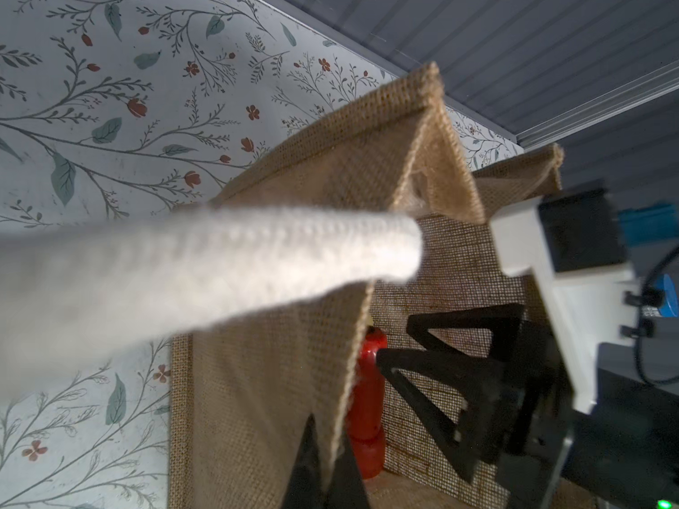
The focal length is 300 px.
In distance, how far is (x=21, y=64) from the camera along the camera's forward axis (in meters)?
0.228

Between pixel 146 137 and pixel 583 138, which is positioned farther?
pixel 583 138

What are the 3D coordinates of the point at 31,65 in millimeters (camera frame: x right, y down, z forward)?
(-253, -145, 232)

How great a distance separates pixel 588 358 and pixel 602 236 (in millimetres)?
51

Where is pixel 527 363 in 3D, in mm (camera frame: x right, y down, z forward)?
(92, 51, 155)

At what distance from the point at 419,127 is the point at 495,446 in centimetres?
15.0

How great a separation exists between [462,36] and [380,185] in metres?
0.569

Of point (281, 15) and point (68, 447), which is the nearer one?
point (68, 447)

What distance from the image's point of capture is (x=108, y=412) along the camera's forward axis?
0.228 meters

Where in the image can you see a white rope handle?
[170, 268]

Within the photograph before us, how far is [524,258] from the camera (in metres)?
0.140

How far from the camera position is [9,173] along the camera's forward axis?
0.701 ft

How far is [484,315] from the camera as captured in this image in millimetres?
202

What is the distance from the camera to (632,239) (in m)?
0.129

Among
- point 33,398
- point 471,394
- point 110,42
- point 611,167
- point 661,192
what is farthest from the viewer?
point 611,167

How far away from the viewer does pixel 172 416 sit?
240mm

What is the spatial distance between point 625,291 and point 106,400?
33.5 centimetres

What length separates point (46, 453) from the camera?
0.203 metres
